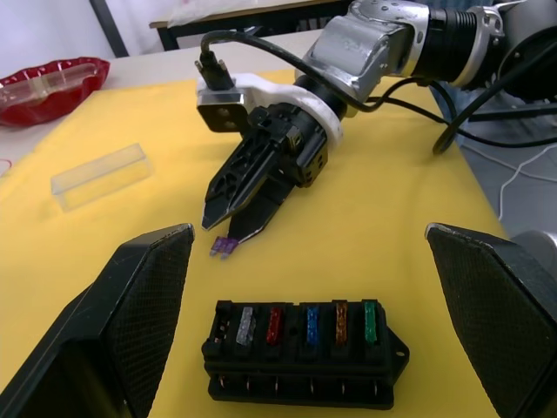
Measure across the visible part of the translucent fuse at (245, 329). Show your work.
Actual size ≈ 2.0 cm
Endpoints: (242, 345), (251, 308)
Size in pixels = √((251 - 242)² + (345 - 308)²) = 38 px
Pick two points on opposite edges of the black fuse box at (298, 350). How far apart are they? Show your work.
Actual size ≈ 10.6 cm
Endpoints: (203, 345), (408, 356)
Size in pixels = √((408 - 203)² + (356 - 345)²) = 205 px
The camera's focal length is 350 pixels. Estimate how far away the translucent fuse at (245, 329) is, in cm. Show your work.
Distance from the camera = focal length × actual size / size in pixels = 350 × 2.0 / 38 = 18.4 cm
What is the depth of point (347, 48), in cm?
26.2
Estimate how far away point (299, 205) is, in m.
0.287
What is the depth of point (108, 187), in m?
0.352
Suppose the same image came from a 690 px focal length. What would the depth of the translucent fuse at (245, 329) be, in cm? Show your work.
Distance from the camera = focal length × actual size / size in pixels = 690 × 2.0 / 38 = 36.3 cm
